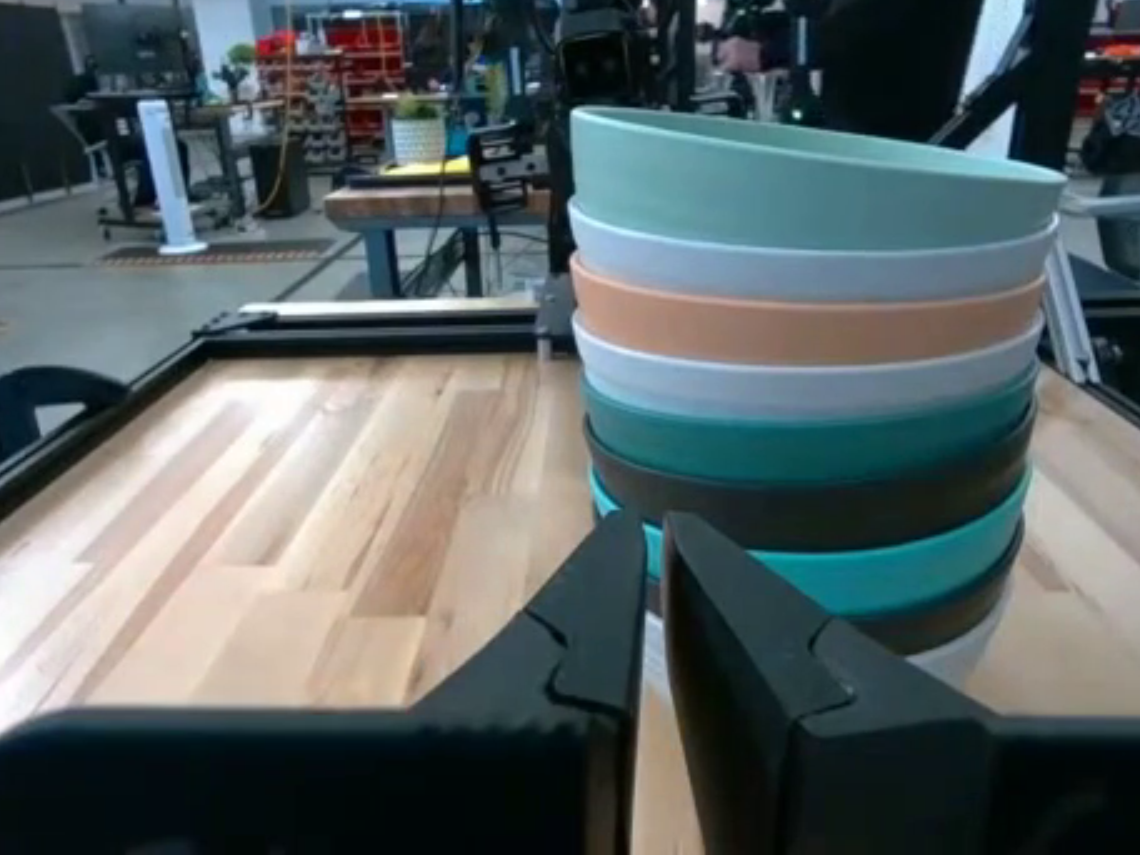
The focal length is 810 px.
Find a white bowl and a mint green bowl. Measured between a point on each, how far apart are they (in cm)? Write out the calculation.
White bowl: pixel (661, 263), depth ≈ 21.6 cm
Mint green bowl: pixel (726, 181), depth ≈ 20.0 cm
Gap across the image ≈ 2.3 cm
Depth gap = 21.6 - 20.0 = 1.6 cm
Total distance = sqrt(gap across the image^2 + depth gap^2) = sqrt(2.3^2 + 1.6^2) = 2.8 cm
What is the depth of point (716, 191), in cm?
20.2
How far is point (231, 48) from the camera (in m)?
5.054
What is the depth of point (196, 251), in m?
5.118
